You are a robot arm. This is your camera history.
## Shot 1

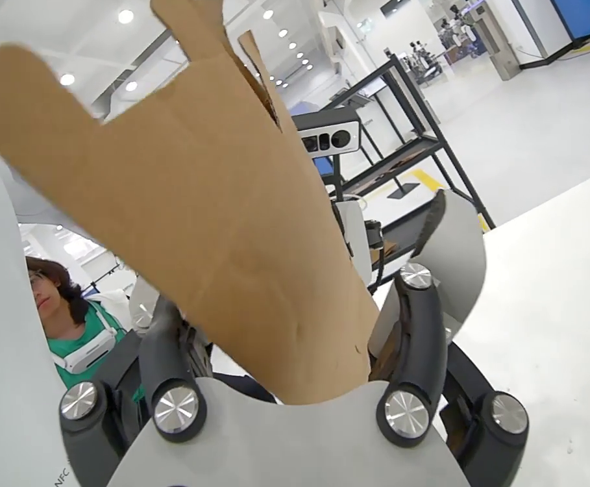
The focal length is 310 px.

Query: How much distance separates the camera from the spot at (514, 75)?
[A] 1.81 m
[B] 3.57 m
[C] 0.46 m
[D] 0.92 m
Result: [B] 3.57 m
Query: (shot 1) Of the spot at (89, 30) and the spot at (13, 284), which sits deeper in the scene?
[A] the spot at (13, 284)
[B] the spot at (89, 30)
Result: [B] the spot at (89, 30)
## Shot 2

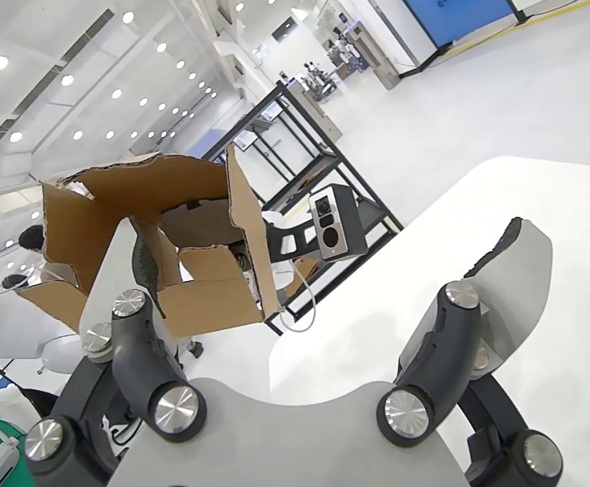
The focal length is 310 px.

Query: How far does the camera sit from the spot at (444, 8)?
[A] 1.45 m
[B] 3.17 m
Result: [B] 3.17 m
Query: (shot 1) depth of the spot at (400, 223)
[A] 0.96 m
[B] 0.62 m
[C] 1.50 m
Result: [C] 1.50 m
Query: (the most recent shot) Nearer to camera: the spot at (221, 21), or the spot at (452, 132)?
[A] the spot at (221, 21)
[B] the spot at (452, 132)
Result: [B] the spot at (452, 132)
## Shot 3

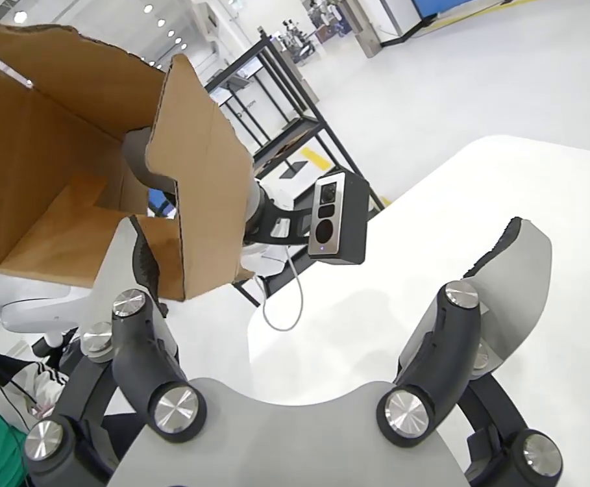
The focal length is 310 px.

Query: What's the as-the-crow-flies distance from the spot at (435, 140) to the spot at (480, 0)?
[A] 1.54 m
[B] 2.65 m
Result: [B] 2.65 m
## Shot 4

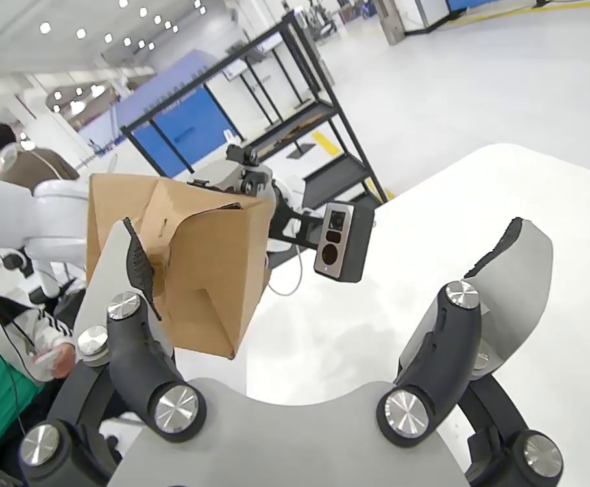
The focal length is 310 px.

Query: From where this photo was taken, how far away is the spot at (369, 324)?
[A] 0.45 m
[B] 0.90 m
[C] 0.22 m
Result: [A] 0.45 m
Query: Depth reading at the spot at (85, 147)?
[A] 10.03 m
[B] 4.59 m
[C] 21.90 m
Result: [B] 4.59 m
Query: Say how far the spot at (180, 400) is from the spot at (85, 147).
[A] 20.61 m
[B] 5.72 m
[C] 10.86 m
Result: [B] 5.72 m
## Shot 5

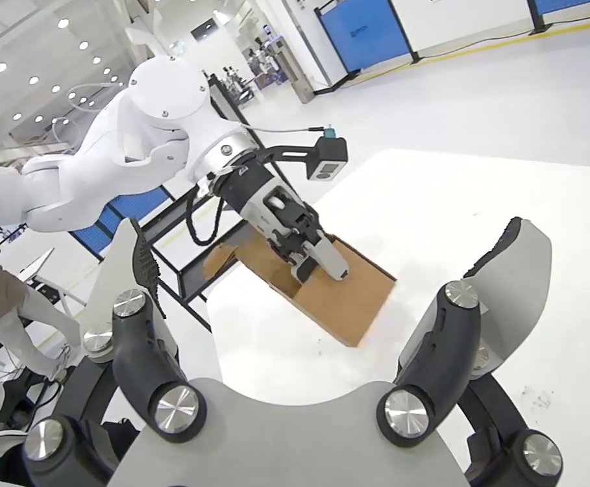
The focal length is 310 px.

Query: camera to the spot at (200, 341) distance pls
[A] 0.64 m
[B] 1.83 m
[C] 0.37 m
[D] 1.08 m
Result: [B] 1.83 m
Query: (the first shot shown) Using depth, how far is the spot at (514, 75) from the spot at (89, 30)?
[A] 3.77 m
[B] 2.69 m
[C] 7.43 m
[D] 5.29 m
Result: [D] 5.29 m
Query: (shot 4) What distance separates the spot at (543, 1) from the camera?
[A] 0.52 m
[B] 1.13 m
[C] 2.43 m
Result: [C] 2.43 m
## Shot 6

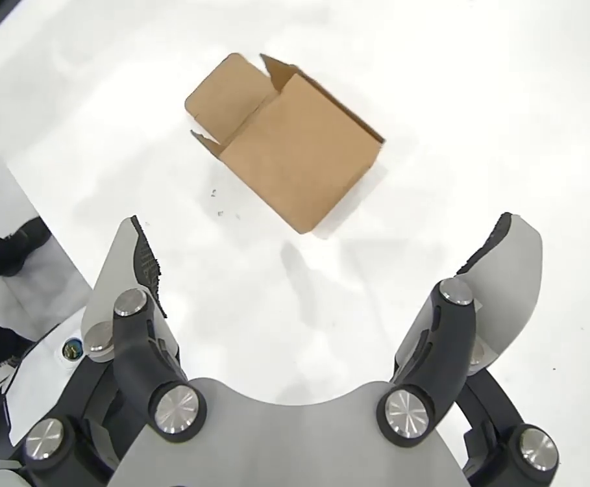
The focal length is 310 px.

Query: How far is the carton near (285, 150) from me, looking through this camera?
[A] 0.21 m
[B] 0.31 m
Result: [A] 0.21 m
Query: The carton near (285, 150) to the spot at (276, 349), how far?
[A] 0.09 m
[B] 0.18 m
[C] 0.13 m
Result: [B] 0.18 m
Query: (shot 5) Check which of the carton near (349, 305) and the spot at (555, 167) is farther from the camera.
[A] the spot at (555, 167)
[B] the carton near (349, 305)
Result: [A] the spot at (555, 167)
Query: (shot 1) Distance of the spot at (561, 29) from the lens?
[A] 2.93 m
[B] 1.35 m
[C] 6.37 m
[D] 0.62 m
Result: [A] 2.93 m
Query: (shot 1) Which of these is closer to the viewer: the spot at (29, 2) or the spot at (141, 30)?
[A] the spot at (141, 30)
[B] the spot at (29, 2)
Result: [B] the spot at (29, 2)
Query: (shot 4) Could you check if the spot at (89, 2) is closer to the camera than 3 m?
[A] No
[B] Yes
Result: [A] No
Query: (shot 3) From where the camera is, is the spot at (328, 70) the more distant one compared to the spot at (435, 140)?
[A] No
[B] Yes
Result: [B] Yes
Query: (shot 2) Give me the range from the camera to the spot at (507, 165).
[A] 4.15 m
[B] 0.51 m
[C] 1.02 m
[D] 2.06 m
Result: [B] 0.51 m
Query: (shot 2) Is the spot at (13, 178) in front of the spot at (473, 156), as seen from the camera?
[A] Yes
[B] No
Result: [B] No
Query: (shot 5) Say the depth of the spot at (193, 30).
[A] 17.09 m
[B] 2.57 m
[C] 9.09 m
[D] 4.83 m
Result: [D] 4.83 m
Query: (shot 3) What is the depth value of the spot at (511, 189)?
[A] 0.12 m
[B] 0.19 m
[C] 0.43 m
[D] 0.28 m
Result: [C] 0.43 m
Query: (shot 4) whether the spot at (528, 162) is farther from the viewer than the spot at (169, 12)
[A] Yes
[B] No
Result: [B] No
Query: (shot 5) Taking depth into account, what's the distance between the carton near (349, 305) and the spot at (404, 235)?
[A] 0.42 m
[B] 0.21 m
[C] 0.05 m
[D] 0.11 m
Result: [B] 0.21 m
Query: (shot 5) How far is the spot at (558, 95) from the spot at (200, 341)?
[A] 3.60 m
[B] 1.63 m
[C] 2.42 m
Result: [C] 2.42 m
